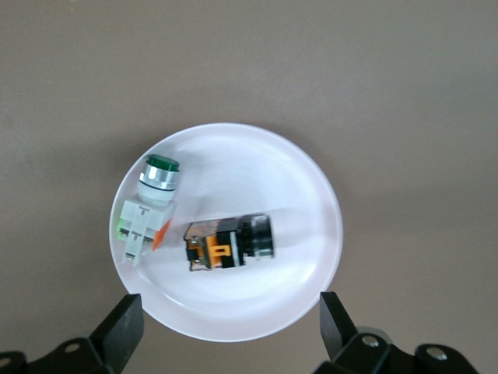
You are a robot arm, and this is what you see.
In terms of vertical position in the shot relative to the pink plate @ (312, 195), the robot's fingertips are further down.
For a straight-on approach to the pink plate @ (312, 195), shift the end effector 6.2 cm to the right and 4.4 cm up.
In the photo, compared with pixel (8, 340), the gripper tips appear higher.
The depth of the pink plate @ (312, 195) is 24.9 cm.
